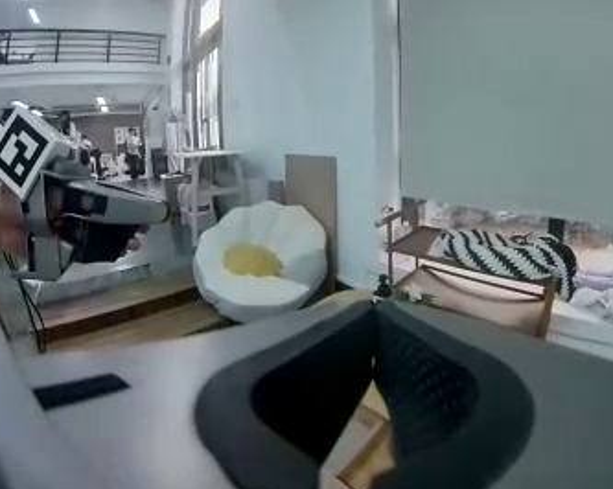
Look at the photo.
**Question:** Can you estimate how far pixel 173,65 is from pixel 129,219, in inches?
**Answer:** 269.4

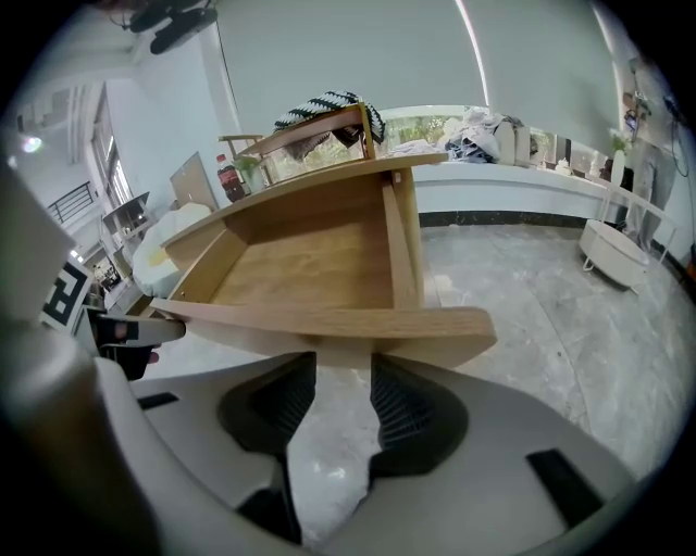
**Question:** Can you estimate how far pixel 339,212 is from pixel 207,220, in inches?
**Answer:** 11.5

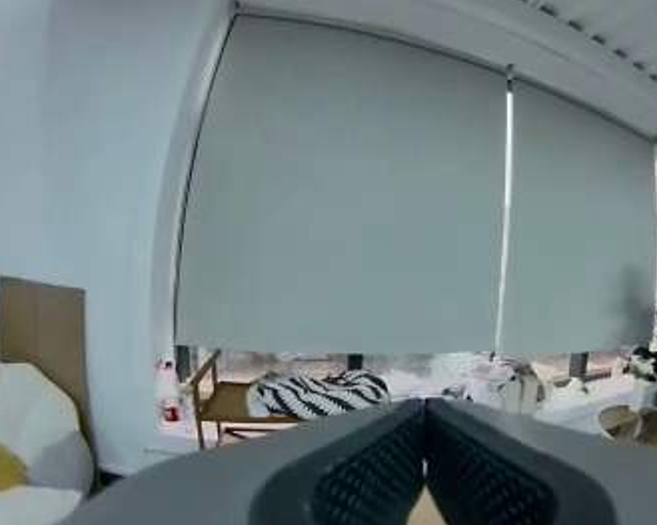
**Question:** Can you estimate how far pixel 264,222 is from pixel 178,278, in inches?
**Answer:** 19.8

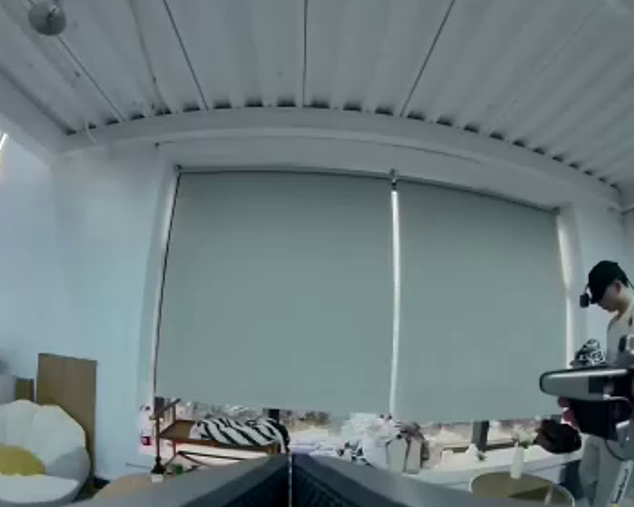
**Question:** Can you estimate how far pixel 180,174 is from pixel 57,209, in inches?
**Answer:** 44.0

